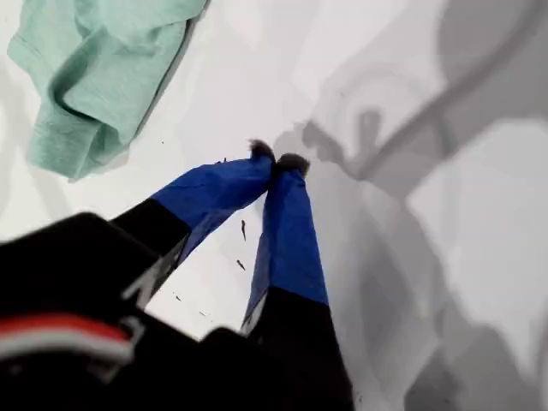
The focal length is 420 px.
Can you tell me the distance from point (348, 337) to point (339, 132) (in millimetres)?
95

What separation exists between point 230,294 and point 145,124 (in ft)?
0.400

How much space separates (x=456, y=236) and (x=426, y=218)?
13 millimetres

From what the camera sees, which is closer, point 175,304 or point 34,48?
point 175,304

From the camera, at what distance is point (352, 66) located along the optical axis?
17.8 cm

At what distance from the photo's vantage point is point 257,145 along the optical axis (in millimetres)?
213

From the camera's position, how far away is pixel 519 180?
0.146 meters

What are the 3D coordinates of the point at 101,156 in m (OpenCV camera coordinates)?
(-0.117, -0.034, 0.290)

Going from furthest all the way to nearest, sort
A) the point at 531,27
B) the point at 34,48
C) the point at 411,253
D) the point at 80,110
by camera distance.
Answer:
the point at 34,48
the point at 80,110
the point at 411,253
the point at 531,27

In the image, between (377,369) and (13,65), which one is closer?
(377,369)

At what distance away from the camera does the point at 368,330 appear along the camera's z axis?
189mm

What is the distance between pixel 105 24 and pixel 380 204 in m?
0.211

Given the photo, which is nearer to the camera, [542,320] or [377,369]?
[542,320]

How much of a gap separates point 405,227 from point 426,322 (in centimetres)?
4.0

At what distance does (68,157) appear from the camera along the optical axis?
270mm

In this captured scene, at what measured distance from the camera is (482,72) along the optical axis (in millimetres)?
149

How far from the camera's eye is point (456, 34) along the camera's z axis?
0.500 feet

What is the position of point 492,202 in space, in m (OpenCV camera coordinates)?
(0.079, -0.001, 0.152)

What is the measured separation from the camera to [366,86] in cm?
17.5

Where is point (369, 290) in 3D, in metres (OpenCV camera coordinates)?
(0.043, 0.038, 0.186)

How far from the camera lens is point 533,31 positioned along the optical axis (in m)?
0.138

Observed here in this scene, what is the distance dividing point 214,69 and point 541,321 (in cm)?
18.7

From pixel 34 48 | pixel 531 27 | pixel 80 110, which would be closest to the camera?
pixel 531 27
